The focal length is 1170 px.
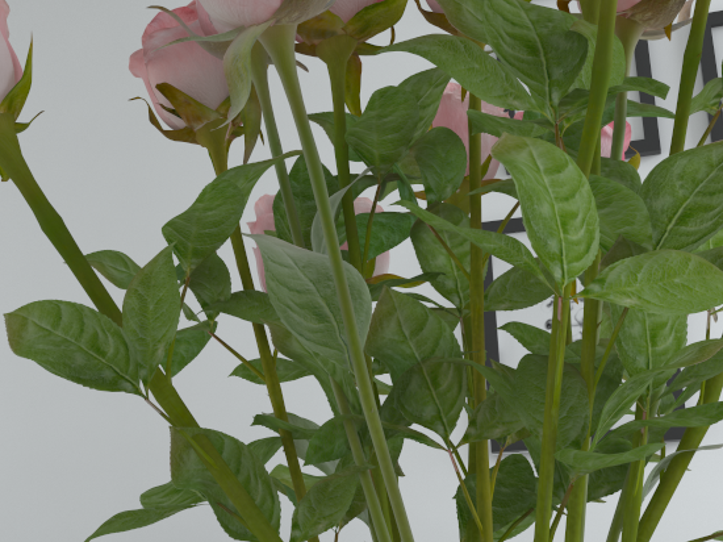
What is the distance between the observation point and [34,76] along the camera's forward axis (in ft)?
6.02

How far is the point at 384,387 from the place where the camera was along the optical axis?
56 centimetres

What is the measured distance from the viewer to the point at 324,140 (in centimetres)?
168

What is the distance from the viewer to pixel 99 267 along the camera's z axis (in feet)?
1.65

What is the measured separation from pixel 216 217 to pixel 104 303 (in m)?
0.05

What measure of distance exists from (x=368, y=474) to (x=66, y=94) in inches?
59.3

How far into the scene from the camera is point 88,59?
1821mm

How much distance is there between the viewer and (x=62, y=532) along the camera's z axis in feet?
5.17

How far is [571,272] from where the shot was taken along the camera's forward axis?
1.12 ft

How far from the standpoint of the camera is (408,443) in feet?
4.95

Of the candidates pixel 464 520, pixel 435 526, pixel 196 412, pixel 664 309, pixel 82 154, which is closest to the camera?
pixel 664 309

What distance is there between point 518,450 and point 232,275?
0.47 meters

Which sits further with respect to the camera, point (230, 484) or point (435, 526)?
point (435, 526)

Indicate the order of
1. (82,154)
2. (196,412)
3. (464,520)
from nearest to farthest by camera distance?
(464,520) < (196,412) < (82,154)

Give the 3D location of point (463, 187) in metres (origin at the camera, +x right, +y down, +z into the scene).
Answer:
(0.05, -0.04, 0.59)

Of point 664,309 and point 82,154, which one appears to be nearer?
point 664,309

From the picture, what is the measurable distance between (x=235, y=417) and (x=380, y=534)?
1.18m

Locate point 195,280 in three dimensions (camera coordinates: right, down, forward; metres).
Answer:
(-0.07, 0.00, 0.48)

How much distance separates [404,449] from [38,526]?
20.8 inches

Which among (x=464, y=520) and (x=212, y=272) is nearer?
(x=212, y=272)

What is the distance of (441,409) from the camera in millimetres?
432

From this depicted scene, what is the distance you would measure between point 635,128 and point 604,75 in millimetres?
1248

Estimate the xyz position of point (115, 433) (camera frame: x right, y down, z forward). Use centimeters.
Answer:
(-35, 23, 161)
